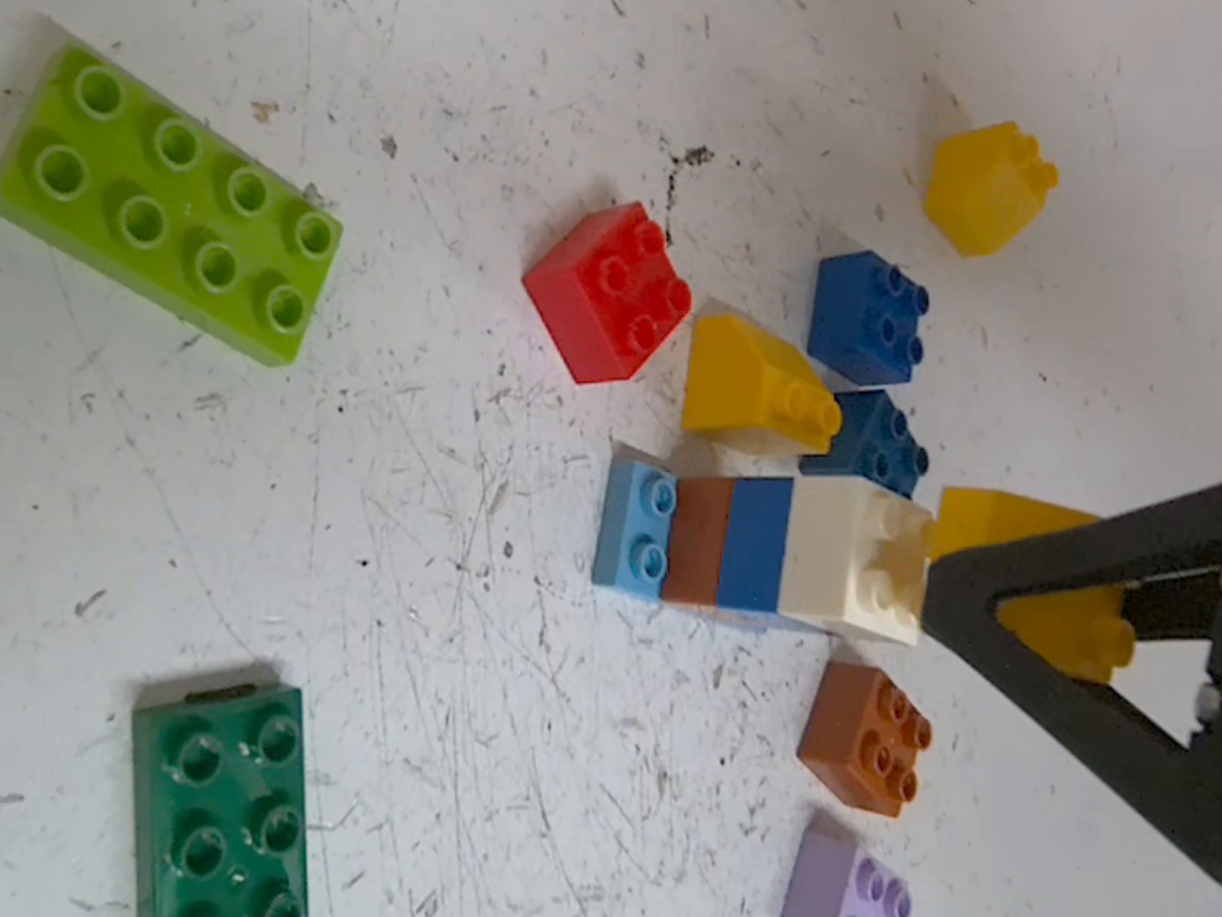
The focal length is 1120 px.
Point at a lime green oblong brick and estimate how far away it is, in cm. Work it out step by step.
Pixel: (126, 183)
Endpoints: (24, 119), (322, 292)
Apparent size = √((322 − 24)² + (292 − 119)²) = 345 px
Actual size ≈ 6.3 cm
Depth = focal length × actual size ÷ apparent size = 1120 × 6.3 ÷ 345 = 20.5 cm
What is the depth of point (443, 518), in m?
0.26
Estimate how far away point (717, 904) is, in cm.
31.5
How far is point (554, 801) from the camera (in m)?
0.28
